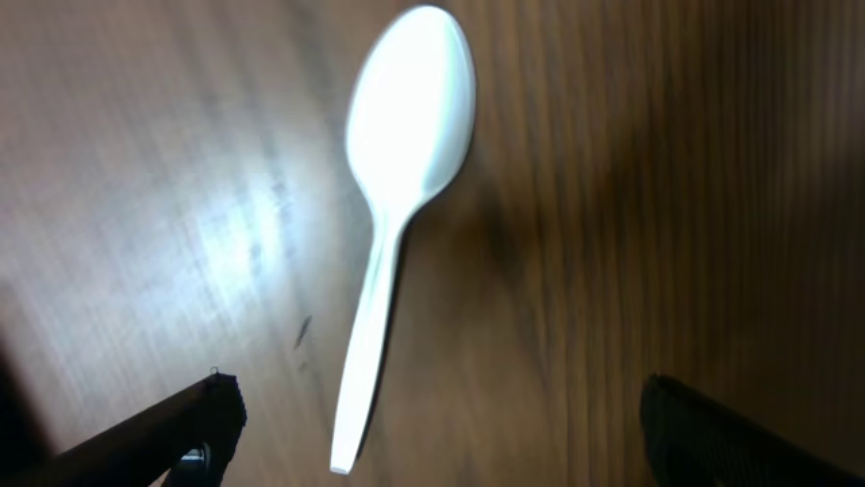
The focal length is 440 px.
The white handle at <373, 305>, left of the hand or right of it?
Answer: left
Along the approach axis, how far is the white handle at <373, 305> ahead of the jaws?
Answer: roughly 6 centimetres
